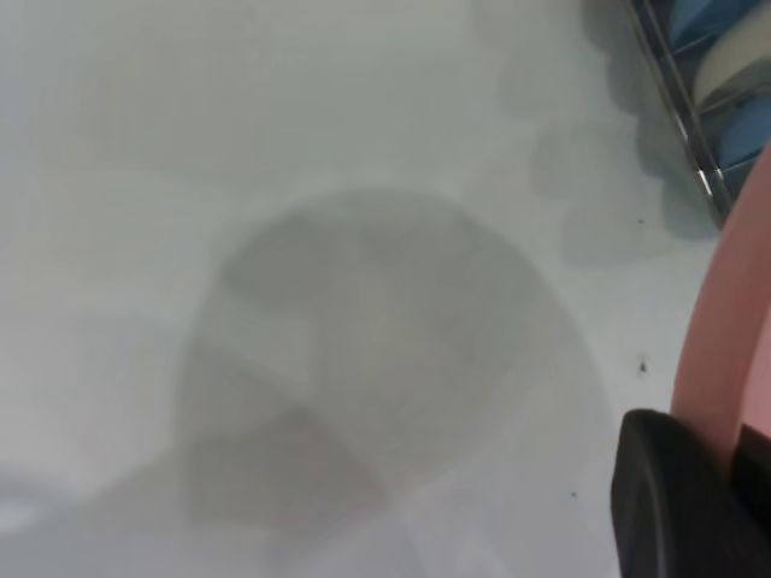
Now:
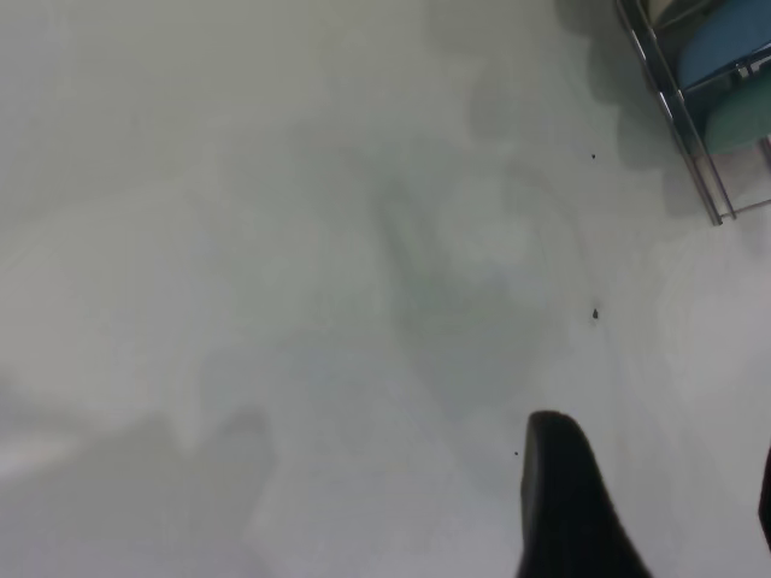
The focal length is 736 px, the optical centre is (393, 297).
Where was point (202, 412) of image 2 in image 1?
[292, 412]
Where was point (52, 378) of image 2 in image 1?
[166, 362]
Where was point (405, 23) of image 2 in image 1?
[481, 84]
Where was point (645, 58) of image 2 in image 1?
[687, 139]
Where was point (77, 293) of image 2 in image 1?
[193, 287]
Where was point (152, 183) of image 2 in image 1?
[262, 197]
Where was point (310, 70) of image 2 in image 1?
[399, 115]
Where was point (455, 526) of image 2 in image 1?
[513, 557]
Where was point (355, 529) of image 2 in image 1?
[422, 545]
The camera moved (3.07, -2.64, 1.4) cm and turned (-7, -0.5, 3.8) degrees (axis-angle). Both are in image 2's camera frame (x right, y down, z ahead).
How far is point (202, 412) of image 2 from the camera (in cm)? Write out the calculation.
Same point in image 1: (292, 412)
Lens distortion: small
Without the rotation = (292, 412) rotated by (7, 0.5, -3.8) degrees = (304, 327)
Parallax in x = 304 - 202 = 102 px
Pixels from centre = 304 - 393 = -89 px
Depth = (focal length · move right - pixels from centre · move ahead) / parallax = (736 · 3.07 - (-89) · 1.4) / 102 = (2259.52 - (-124.6)) / 102 = 2384.12 / 102 = 23.4 cm
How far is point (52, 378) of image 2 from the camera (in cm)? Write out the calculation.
Same point in image 1: (166, 362)
Lens distortion: small
Without the rotation = (166, 362) rotated by (7, 0.5, -3.8) degrees = (176, 286)
Parallax in x = 176 - 52 = 124 px
Pixels from centre = 176 - 393 = -217 px
Depth = (focal length · move right - pixels from centre · move ahead) / parallax = (736 · 3.07 - (-217) · 1.4) / 124 = (2259.52 - (-303.8)) / 124 = 2563.32 / 124 = 20.7 cm
